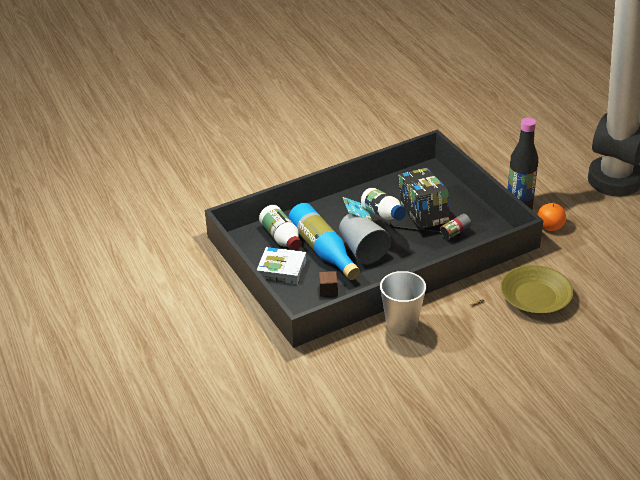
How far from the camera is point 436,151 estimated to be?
2.67 metres

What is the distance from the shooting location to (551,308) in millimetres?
2256

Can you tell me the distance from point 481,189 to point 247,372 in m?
0.73

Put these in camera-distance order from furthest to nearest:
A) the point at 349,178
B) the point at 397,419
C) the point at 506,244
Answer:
the point at 349,178, the point at 506,244, the point at 397,419

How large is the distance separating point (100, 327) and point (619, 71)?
118.5cm

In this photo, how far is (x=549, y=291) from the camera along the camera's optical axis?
7.563 ft

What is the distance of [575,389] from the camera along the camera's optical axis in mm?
2100

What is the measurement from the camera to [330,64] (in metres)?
3.03

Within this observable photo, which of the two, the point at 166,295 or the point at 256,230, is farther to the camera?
the point at 256,230

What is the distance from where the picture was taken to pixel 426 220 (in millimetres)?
2430

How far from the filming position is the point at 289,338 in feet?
7.23

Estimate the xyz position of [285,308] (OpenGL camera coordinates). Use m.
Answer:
(-0.067, -0.132, -2.181)

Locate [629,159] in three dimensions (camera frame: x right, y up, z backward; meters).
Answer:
(0.682, 0.177, -2.488)

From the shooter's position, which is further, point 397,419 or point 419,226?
point 419,226

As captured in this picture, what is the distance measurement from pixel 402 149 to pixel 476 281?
423 mm

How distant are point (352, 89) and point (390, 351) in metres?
0.96

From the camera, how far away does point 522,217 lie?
2.42m
